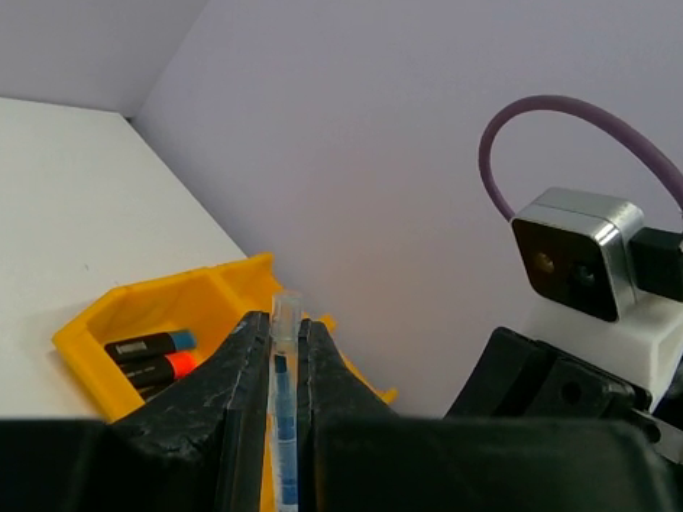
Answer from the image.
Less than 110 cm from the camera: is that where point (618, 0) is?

yes

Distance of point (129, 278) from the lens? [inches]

25.0 in

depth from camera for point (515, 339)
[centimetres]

21.8 cm

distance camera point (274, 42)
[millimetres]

840 mm

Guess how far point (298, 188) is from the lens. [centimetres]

85.7 cm

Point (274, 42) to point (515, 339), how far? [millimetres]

732 mm

